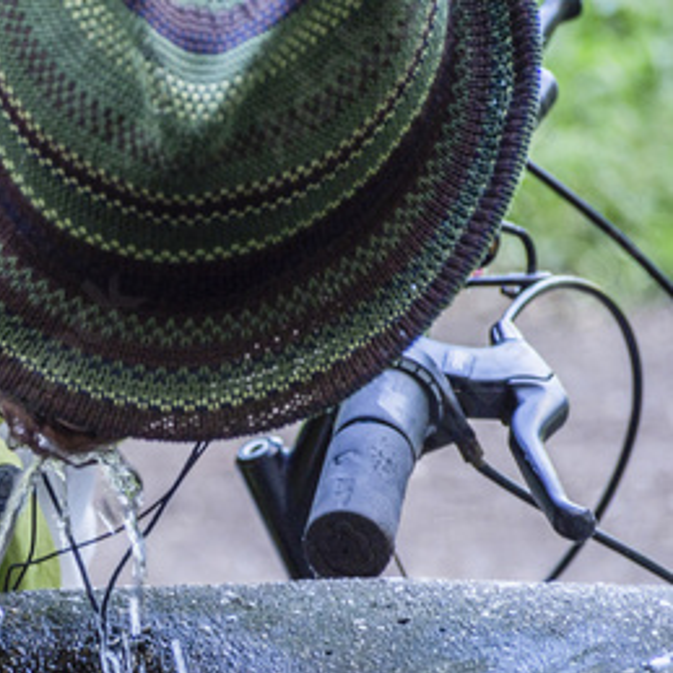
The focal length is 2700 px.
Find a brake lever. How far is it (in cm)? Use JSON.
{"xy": [515, 406], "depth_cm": 110.2}
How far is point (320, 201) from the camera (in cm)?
89.3
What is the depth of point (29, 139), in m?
0.881
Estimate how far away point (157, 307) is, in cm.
90.4
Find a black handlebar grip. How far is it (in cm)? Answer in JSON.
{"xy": [367, 476], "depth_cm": 105.7}
